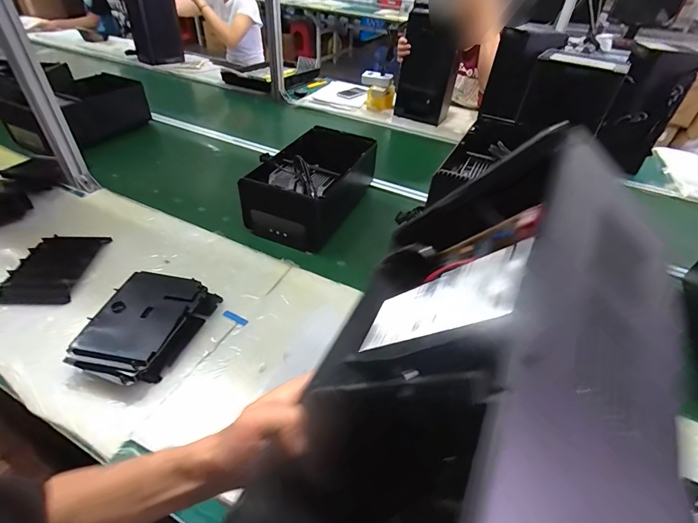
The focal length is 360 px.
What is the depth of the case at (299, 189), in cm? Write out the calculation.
Opposite edges: (237, 182), (371, 182)
Actual size: about 33.1 cm
Size in pixels = 371 - 237 = 134 px
Distance = focal length * actual size / size in pixels = 360 * 33.1 / 134 = 88.9 cm
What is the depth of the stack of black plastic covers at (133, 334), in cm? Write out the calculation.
Opposite edges: (181, 277), (103, 378)
Actual size: about 21.1 cm
Size in pixels = sqrt((181 - 103)^2 + (378 - 277)^2) = 128 px
Distance = focal length * actual size / size in pixels = 360 * 21.1 / 128 = 59.3 cm
